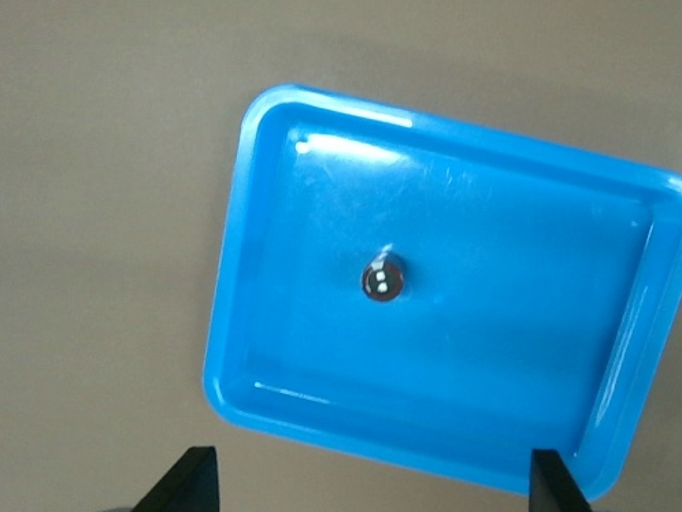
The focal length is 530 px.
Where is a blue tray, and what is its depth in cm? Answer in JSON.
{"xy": [541, 255], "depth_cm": 40.6}
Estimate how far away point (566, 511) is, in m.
0.117
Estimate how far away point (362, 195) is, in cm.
40.5
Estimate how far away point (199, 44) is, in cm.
39.0
